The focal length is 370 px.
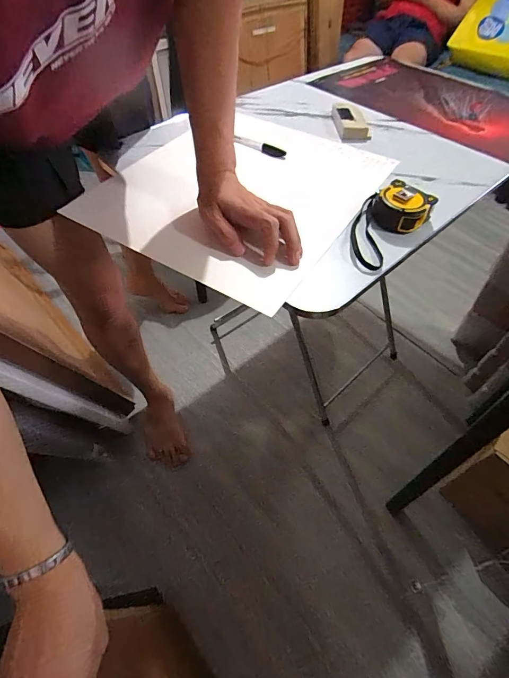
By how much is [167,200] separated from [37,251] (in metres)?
0.208

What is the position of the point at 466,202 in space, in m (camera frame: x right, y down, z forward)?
(0.317, -0.204, 0.555)

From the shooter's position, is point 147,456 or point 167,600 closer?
point 167,600

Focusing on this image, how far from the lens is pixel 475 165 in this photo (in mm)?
595

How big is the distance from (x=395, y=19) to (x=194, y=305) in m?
1.866

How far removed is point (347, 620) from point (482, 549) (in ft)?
1.105

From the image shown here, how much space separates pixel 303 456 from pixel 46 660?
0.725 meters

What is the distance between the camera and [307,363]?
919 mm

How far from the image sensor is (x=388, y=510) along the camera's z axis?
2.890ft

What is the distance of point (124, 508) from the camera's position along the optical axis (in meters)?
0.864

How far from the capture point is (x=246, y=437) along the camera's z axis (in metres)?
0.996

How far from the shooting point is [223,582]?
0.812 metres

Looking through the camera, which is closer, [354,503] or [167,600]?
[167,600]

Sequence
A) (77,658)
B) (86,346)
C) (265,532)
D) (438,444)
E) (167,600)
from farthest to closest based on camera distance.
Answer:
1. (86,346)
2. (438,444)
3. (265,532)
4. (167,600)
5. (77,658)

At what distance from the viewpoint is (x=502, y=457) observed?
2.395 feet

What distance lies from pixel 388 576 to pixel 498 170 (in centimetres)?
82.2

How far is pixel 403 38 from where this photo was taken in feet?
6.056

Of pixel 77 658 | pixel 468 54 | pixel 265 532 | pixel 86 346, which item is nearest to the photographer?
pixel 77 658

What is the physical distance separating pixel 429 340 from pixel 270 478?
0.724 metres

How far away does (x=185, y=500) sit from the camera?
91.0cm

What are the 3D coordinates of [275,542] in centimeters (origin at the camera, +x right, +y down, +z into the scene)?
(4.8, 46.7, 85.1)

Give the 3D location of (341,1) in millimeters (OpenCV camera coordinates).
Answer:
(414, -1615, 1774)

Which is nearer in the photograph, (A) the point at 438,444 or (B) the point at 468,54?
(A) the point at 438,444
